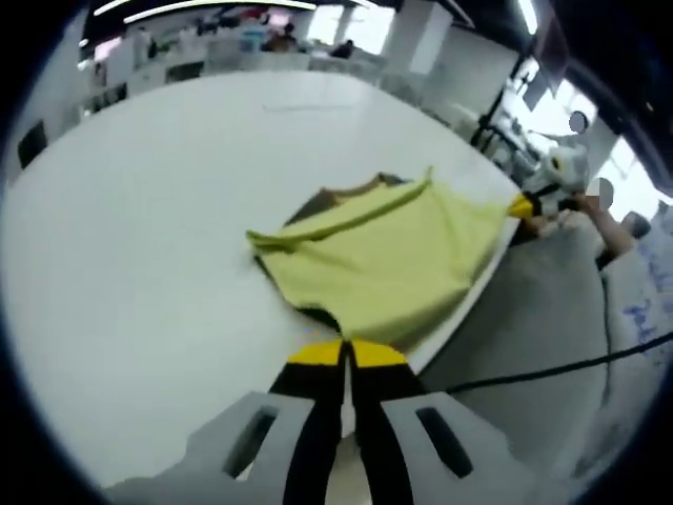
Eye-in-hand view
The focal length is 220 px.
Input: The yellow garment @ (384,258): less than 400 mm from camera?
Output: yes
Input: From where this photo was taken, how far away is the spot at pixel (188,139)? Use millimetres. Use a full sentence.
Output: Measured from the camera, the spot at pixel (188,139) is 305 mm away.
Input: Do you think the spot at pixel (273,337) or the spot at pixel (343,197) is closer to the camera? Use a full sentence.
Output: From the camera's viewpoint, the closer of the spot at pixel (273,337) and the spot at pixel (343,197) is the spot at pixel (273,337).
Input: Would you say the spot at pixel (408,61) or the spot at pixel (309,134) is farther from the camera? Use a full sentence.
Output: Comparing the spot at pixel (408,61) with the spot at pixel (309,134), the object at greater depth is the spot at pixel (408,61).
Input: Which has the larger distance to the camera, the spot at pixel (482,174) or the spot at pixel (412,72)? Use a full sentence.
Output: In terms of distance to the camera, between the spot at pixel (482,174) and the spot at pixel (412,72) the larger belongs to the spot at pixel (412,72).
